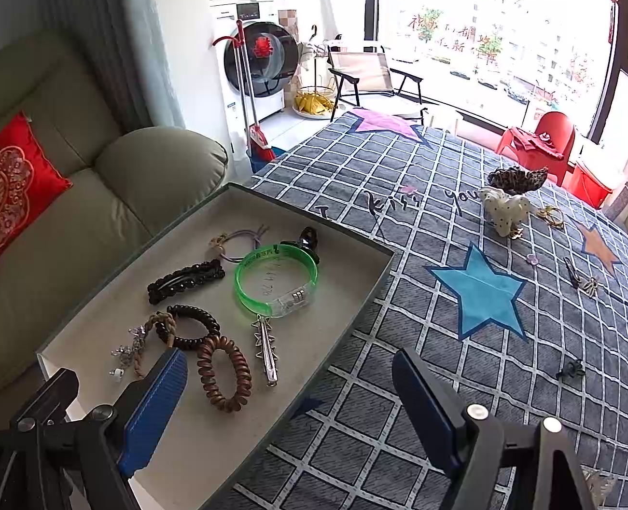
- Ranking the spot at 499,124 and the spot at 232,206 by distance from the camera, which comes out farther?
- The spot at 499,124
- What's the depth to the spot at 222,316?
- 24.8 centimetres
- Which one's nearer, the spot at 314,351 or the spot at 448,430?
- The spot at 448,430
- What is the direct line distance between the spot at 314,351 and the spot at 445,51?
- 219.2 centimetres
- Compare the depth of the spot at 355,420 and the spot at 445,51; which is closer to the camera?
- The spot at 355,420
